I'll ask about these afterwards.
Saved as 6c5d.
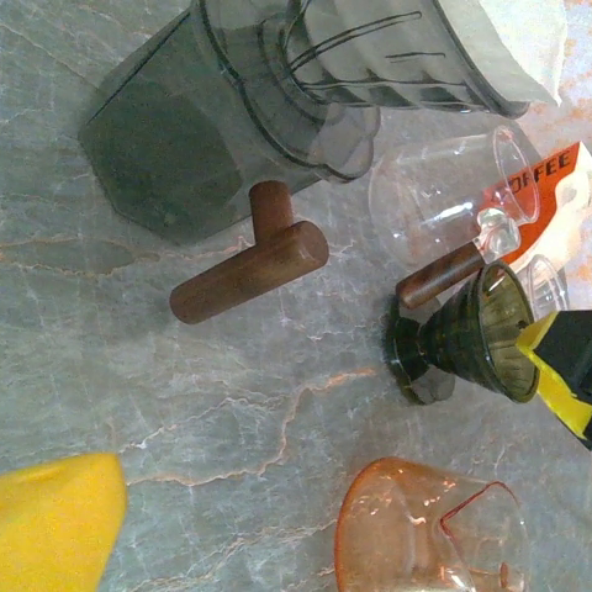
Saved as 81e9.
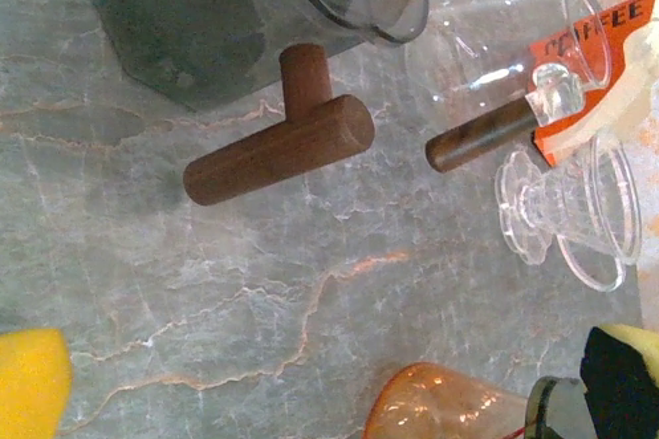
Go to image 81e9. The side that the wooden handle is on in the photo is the right.
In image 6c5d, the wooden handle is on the right.
